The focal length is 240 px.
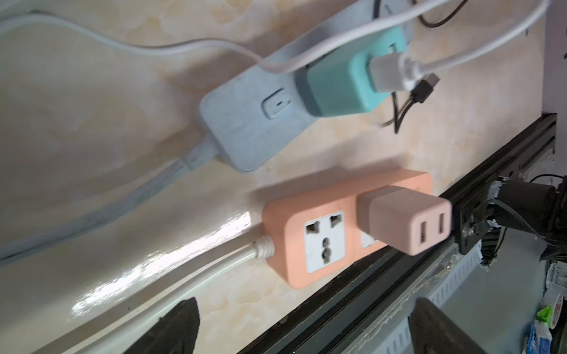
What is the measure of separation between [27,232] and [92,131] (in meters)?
0.05

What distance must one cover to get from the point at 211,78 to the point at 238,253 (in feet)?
0.33

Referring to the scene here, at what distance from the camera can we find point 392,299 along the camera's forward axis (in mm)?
250

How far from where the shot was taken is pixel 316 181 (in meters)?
0.19

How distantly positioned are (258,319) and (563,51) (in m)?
0.69

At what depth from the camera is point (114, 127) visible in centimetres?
12.5

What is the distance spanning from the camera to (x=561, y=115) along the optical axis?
0.46 metres

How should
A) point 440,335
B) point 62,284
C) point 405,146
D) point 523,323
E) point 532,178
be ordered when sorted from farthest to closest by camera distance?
point 523,323 → point 532,178 → point 405,146 → point 62,284 → point 440,335

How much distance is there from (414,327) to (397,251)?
17.4 centimetres

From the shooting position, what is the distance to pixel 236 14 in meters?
0.15

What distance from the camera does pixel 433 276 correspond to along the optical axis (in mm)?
282

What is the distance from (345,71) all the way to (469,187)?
309mm

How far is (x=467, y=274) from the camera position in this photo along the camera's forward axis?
1.083 feet

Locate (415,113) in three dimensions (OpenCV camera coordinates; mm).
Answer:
(136, -61, 240)

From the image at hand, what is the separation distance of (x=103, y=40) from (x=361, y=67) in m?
0.12

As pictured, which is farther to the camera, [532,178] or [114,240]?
[532,178]

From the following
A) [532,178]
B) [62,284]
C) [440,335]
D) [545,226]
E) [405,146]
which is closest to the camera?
[440,335]

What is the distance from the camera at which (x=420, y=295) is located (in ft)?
0.89

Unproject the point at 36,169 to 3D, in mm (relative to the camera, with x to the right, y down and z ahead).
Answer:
(-107, -3, 114)

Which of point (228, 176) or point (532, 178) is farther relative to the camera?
point (532, 178)

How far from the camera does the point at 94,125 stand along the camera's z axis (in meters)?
0.12

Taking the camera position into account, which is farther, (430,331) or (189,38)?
(189,38)

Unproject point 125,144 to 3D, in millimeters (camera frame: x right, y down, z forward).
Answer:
(-78, -15, 128)
